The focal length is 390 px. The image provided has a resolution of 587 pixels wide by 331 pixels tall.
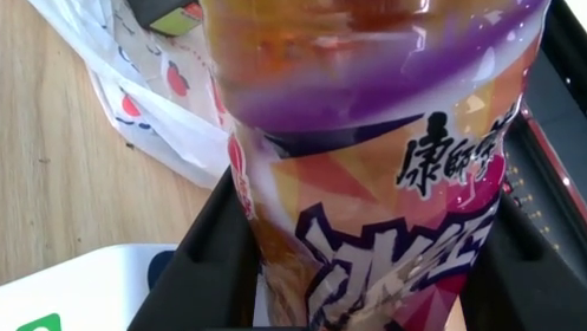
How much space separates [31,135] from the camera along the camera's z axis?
19.4 centimetres

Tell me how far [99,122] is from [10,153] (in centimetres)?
6.2

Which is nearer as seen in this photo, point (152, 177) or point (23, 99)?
point (23, 99)

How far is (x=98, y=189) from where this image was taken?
0.215m

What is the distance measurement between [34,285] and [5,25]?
5.56 inches

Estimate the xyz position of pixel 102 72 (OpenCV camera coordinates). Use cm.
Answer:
(-10.8, -5.3, 22.8)

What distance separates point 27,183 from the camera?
0.181 m

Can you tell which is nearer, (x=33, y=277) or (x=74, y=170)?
(x=33, y=277)

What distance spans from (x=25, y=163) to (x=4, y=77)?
0.046m

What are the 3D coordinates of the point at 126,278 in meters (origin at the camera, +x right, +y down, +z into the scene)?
(-0.057, 0.039, 0.138)

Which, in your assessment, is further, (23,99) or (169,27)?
(169,27)

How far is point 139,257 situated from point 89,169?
93 mm

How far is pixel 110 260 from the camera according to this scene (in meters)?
0.141

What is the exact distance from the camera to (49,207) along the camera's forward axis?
184 millimetres

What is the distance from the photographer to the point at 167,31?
36.3cm

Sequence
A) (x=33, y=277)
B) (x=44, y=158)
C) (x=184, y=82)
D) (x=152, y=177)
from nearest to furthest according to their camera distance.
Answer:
(x=33, y=277), (x=44, y=158), (x=152, y=177), (x=184, y=82)

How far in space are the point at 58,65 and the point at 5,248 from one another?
0.375 ft

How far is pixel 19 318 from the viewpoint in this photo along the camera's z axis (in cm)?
14.1

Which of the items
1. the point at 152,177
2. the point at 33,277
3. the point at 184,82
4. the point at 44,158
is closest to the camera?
the point at 33,277

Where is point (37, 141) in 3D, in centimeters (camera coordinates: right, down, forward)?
(-12.2, -1.2, 19.4)

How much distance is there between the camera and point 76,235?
190mm

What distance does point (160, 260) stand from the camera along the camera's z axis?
0.149 meters

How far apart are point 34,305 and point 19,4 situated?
0.558 ft
